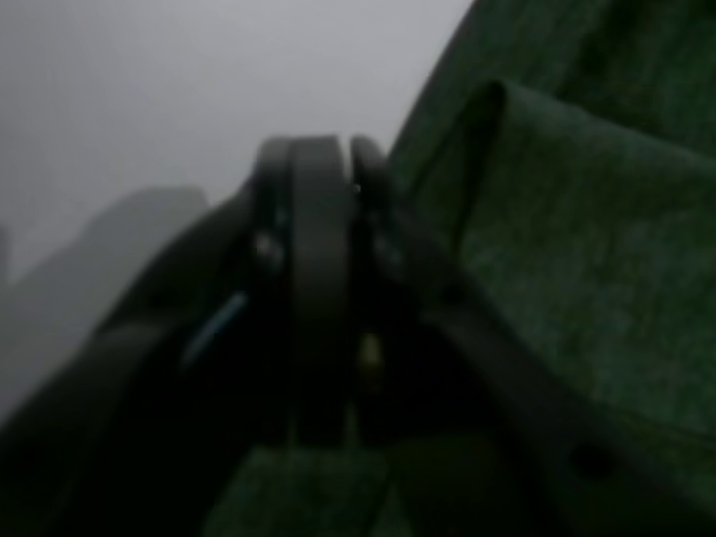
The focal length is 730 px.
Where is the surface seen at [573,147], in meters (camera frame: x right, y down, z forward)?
(0.048, -0.027, 0.166)

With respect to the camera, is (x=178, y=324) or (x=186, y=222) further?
(x=186, y=222)

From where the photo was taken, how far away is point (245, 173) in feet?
0.578

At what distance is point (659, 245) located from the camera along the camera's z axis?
17.5cm

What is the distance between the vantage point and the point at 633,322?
0.178 meters

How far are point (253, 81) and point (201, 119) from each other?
0.052 feet

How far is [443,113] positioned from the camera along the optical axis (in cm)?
17.4

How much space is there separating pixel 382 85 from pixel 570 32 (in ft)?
0.150

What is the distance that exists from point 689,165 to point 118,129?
135 mm

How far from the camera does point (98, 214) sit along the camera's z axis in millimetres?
177

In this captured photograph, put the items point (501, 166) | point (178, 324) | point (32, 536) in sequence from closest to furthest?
point (32, 536) < point (178, 324) < point (501, 166)

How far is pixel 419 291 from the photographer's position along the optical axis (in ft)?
0.284

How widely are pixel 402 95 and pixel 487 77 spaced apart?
0.021 meters

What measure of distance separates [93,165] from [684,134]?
142 mm

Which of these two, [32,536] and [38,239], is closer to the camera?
[32,536]

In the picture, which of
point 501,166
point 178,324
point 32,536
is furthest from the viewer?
point 501,166

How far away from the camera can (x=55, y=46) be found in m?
0.172

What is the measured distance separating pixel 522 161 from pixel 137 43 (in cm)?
9.6

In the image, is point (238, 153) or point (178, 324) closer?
point (178, 324)

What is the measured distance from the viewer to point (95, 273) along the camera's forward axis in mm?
179

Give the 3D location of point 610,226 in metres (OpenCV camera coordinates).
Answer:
(0.059, -0.010, 0.175)

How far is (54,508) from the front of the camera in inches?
2.20

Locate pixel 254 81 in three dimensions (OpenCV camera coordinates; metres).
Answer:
(-0.025, -0.046, 0.174)
